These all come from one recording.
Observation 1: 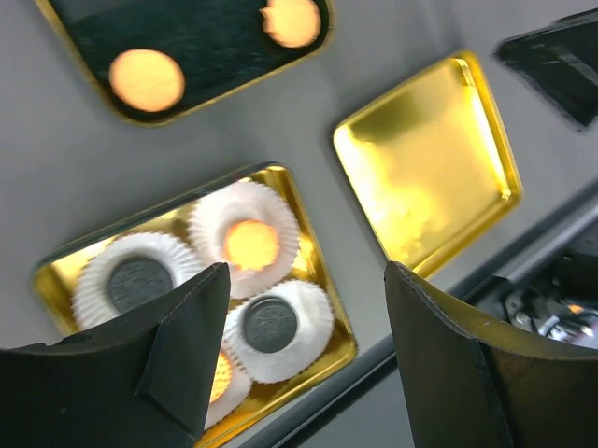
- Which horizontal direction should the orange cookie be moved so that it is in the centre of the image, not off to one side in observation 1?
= right
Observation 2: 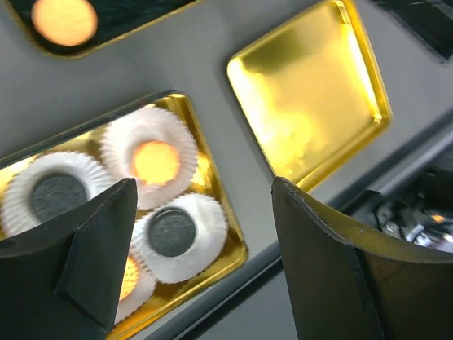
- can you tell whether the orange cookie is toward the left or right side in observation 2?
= left
